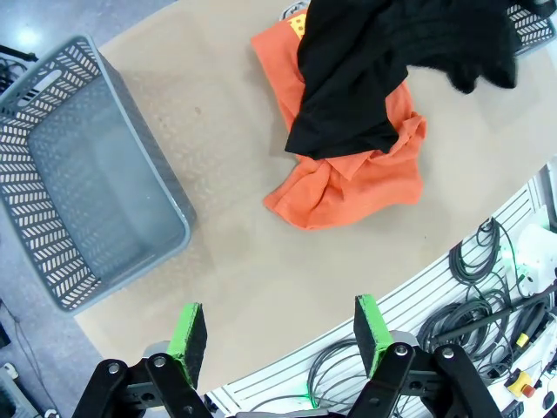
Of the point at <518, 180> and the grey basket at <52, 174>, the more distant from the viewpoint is the point at <518, 180>.
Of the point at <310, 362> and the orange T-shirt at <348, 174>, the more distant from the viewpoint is the point at <310, 362>.
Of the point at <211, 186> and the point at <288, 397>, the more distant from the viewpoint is the point at <288, 397>.
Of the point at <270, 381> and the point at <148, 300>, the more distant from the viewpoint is the point at <270, 381>.
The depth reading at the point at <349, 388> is 67.4 cm.
